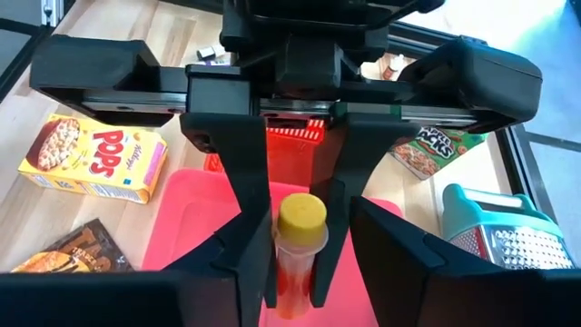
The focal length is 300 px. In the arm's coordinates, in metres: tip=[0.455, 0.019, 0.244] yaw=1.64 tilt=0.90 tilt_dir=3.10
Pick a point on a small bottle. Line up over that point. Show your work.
Small bottle: at (297, 250)
Spot straight below the gripper: (317, 211)
Error right in the image ≈ -0.008 m
Error up in the image ≈ -0.016 m
Image right, in the arm's axes = (cos(yaw), sin(yaw)) = (cos(1.64), sin(1.64)) = (-0.069, 0.998)
Image up, in the arm's axes = (-sin(yaw), cos(yaw)) = (-0.998, -0.069)
Move = error right × image right + error up × image up = -0.008 × (-0.069, 0.998) + (-0.016) × (-0.998, -0.069) = (0.017, -0.007) m
New position = tip + move = (0.455, 0.019) + (0.017, -0.007) = (0.472, 0.012) m
Distance to move = √(0.017² + (-0.007)²) = 0.018 m
Lined up before the move (within 0.02 m)? 0.018 < 0.02, so yes
